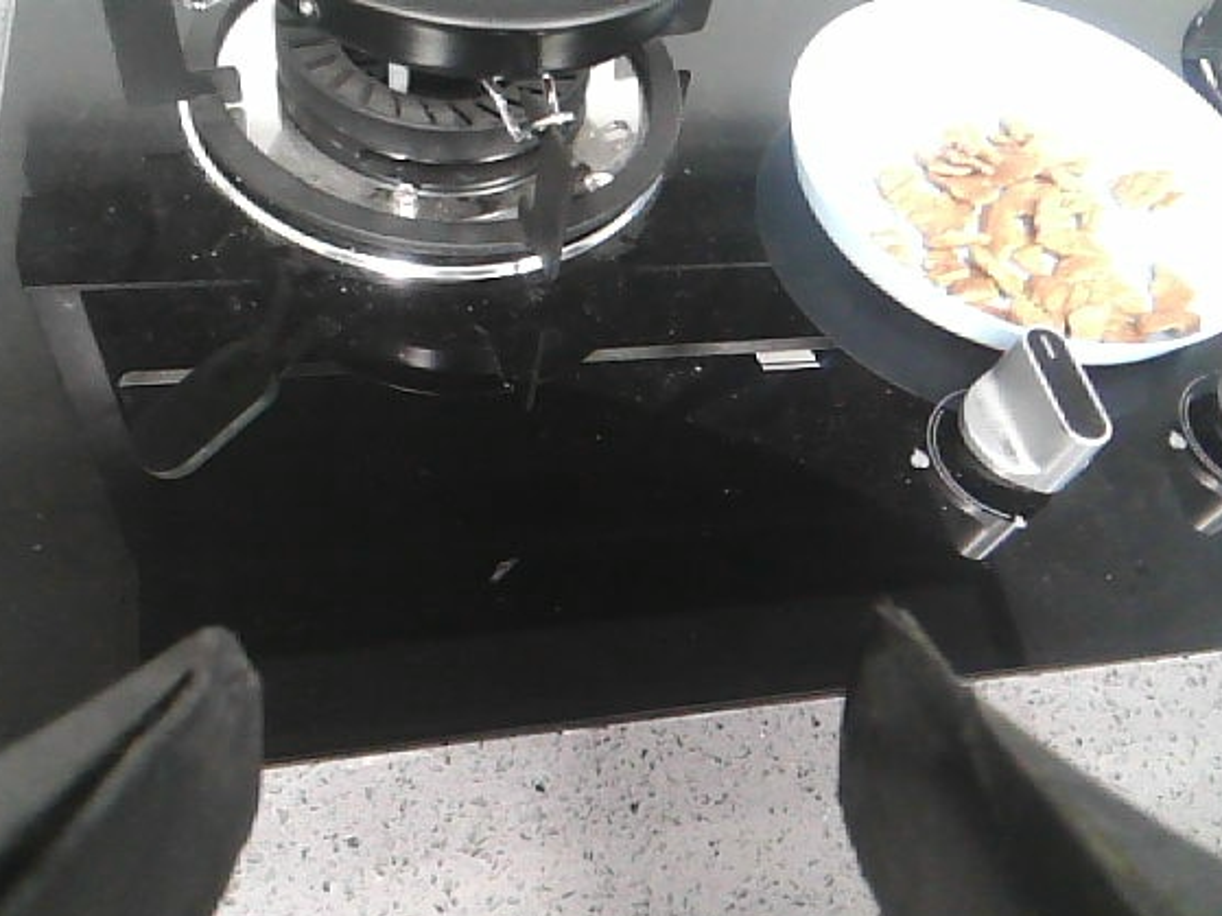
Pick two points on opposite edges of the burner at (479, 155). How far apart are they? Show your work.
Actual size ≈ 16.5 cm
Endpoints: (182, 123), (660, 175)
Apparent size = √((660 - 182)² + (175 - 123)²) = 481 px
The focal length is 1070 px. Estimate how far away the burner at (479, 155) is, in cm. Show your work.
Depth = focal length × actual size / apparent size = 1070 × 16.5 / 481 = 36.7 cm
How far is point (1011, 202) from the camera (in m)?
0.41
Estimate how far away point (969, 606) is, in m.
0.32
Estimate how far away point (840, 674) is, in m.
0.30
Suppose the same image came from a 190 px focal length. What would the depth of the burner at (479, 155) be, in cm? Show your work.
Depth = focal length × actual size / apparent size = 190 × 16.5 / 481 = 6.5 cm
